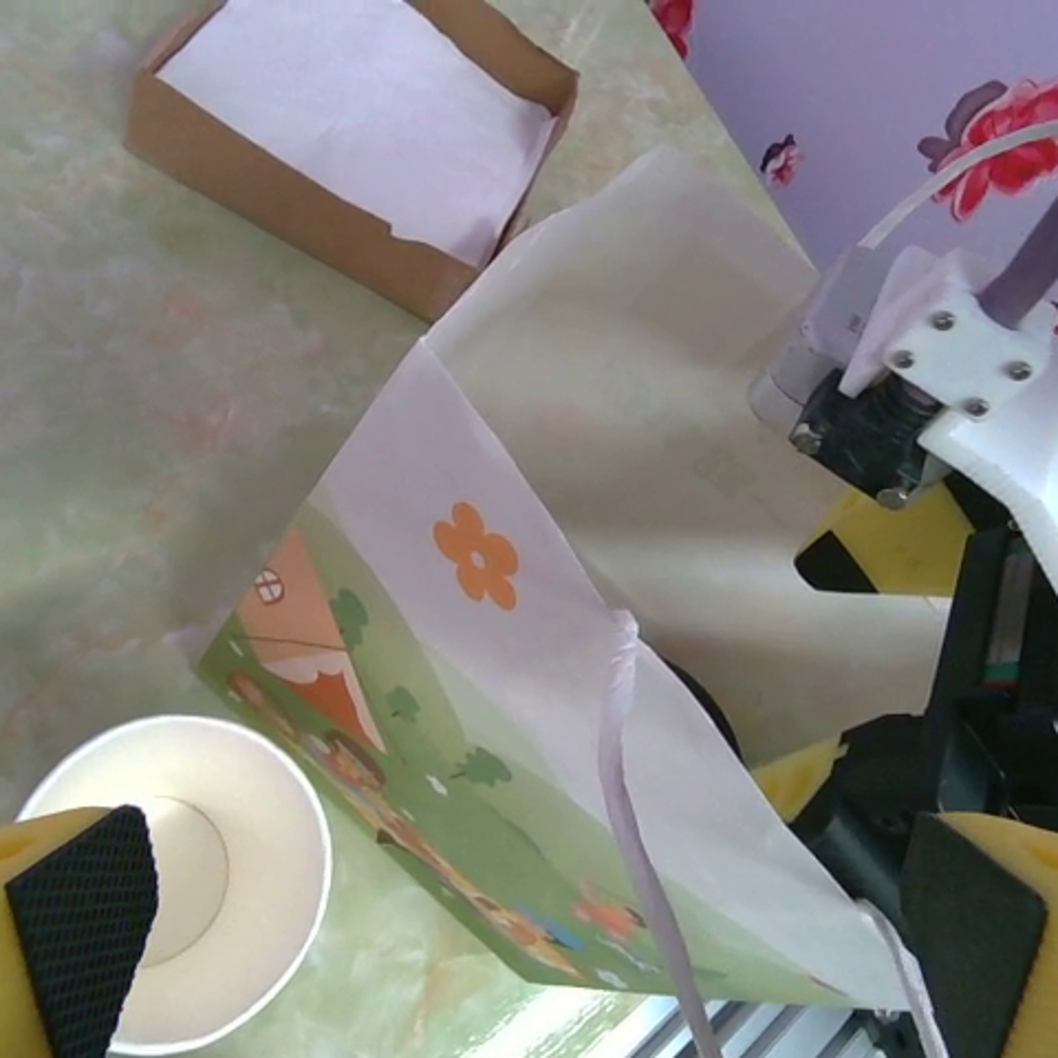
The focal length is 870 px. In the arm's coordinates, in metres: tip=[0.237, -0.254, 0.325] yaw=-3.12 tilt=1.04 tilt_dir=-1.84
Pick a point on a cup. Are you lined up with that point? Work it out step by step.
Cup: at (239, 832)
Spot straight below the gripper: (192, 903)
Offset right in the picture: about 0.011 m
Offset up in the picture: about 0.025 m
Picture right, in the arm's axes = (cos(yaw), sin(yaw)) = (cos(-3.12), sin(-3.12)) = (-1.000, -0.022)
Picture up, in the arm's axes = (-sin(yaw), cos(yaw)) = (0.022, -1.000)
Move = offset right * picture right + offset up * picture up = 0.011 * (-1.000, -0.022) + 0.025 * (0.022, -1.000) = (-0.010, -0.025) m
Goal = tip + move = (0.237, -0.254) + (-0.010, -0.025) = (0.227, -0.279) m
Length of the move = sqrt((-0.010)^2 + (-0.025)^2) = 0.027 m
Lined up (within 0.02 m)? 0.027 >= 0.02, so no
